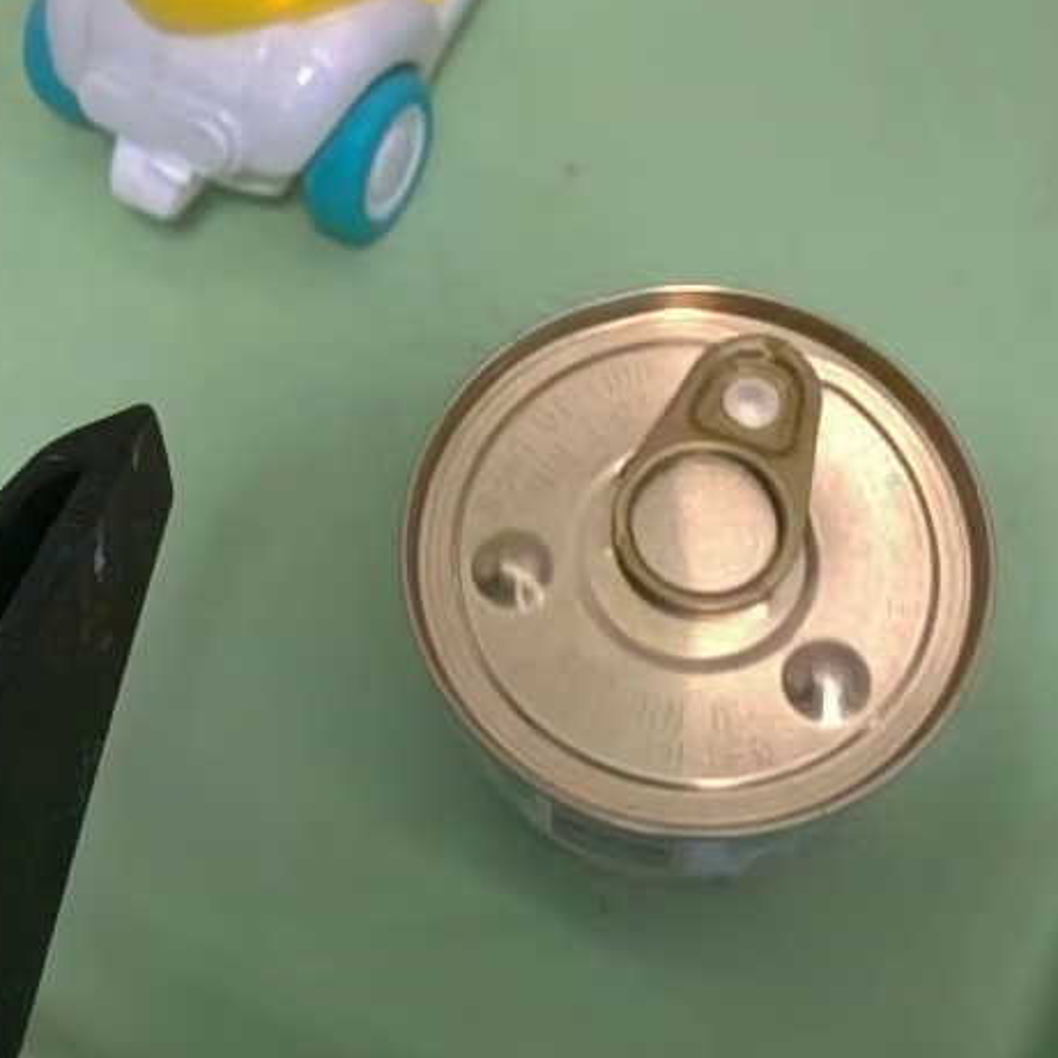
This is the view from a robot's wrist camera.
1. Depth reading at the gold-lidded tin? I need it in centimetres. No need to be exact.
17 centimetres
2. Can I get the width of the gold-lidded tin? I need it in centimetres. No need to be exact.
7 centimetres
